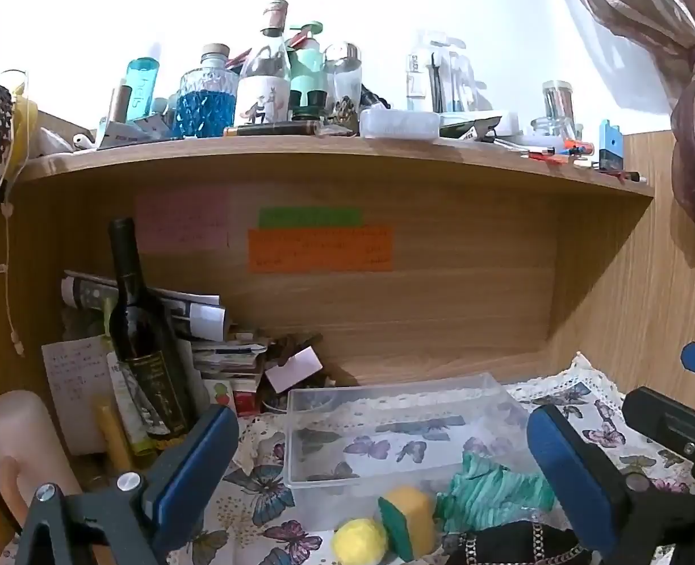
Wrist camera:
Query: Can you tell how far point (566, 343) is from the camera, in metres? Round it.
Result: 0.52 m.
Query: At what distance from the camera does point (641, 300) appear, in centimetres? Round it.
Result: 36 cm.
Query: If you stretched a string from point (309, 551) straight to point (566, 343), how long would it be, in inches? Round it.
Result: 21 in.
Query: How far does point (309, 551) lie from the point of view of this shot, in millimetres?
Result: 233 mm.
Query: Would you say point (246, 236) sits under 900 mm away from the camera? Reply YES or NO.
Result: YES.
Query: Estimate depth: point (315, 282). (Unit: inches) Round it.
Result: 20 in.
